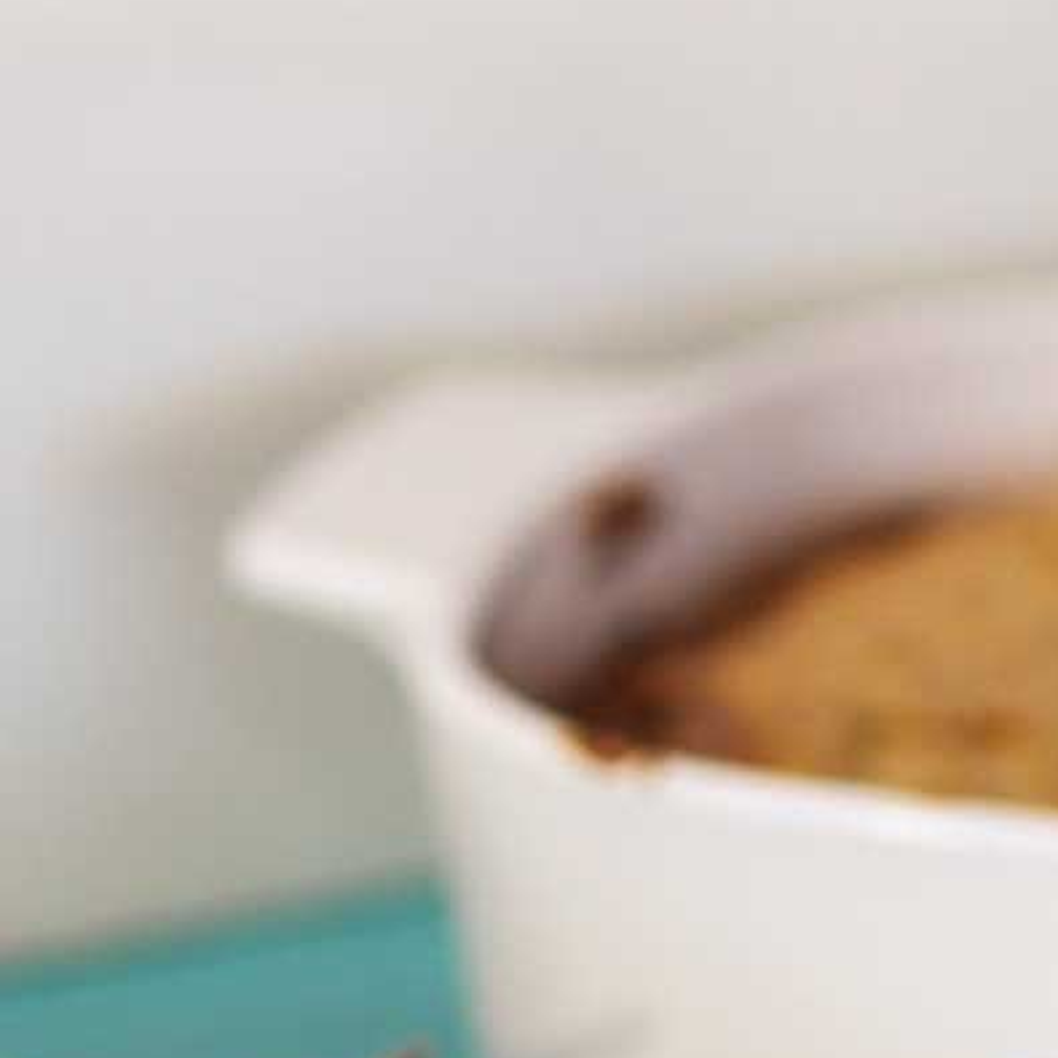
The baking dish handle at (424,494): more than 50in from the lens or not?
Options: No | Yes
No

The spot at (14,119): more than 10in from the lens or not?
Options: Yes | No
Yes

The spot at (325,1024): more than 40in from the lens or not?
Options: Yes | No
No

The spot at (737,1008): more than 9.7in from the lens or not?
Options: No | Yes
Yes

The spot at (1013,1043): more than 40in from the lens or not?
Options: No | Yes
No

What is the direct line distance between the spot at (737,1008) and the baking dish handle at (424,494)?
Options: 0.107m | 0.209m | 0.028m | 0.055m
0.107m

